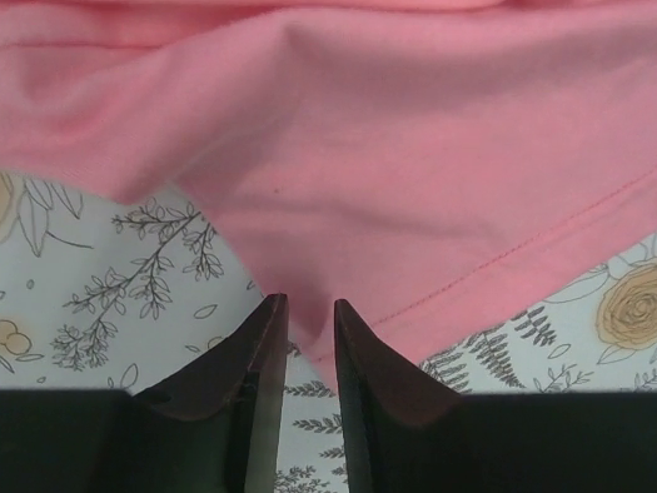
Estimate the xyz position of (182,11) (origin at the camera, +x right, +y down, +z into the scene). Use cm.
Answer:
(-3.5, -5.6, 11.4)

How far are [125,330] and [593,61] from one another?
0.16 metres

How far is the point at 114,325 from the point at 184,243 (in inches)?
1.45

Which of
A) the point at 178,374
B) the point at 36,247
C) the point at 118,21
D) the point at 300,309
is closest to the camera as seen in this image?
the point at 178,374

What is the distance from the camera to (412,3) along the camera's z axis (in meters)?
0.12

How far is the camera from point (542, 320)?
7.18 inches

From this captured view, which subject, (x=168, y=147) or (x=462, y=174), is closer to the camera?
(x=168, y=147)

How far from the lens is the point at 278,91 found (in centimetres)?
12.4

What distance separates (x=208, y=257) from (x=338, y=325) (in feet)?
0.17

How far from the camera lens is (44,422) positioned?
0.03 meters

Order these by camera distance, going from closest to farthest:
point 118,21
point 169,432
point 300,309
1. point 169,432
2. point 118,21
3. point 300,309

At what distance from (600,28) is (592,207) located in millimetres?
57

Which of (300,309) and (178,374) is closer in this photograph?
(178,374)

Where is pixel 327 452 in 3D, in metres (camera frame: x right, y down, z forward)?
(-0.001, 0.081, 0.193)

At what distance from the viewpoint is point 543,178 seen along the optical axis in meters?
0.15

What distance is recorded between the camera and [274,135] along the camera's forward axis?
0.435 feet

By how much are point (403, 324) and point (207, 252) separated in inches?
2.81

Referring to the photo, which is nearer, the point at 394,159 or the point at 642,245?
the point at 394,159

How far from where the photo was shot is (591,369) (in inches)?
7.83

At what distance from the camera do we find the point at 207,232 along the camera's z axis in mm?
144

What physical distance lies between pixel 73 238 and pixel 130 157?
0.126 ft

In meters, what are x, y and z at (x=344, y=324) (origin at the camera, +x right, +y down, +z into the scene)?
(0.004, 0.018, 0.116)

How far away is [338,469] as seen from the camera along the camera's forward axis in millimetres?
199
